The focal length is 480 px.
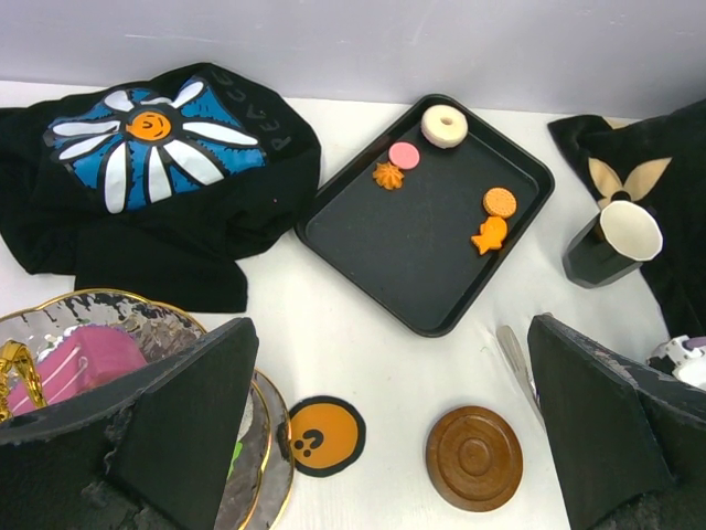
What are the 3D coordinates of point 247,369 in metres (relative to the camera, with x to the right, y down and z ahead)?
(-0.031, 0.031, 0.143)

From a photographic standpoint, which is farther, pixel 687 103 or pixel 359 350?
pixel 687 103

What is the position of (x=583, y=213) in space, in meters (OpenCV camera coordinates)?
(0.346, -0.077, 0.687)

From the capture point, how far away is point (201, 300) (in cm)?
54.7

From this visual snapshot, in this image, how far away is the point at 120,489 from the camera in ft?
0.26

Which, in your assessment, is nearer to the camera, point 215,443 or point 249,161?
point 215,443

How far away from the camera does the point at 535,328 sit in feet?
0.46

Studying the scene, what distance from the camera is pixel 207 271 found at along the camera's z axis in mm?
547

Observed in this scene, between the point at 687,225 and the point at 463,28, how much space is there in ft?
1.29

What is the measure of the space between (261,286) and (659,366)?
0.42m

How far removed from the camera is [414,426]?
52.3cm

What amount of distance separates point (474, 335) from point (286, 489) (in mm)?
277

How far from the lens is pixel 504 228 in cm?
64.1

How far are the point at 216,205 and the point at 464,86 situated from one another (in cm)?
41.1

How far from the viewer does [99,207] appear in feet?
1.75

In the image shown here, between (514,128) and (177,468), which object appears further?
(514,128)

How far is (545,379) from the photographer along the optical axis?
12.8 cm

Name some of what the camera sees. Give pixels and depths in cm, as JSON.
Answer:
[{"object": "orange fish", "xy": [489, 235], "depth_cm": 63.4}]
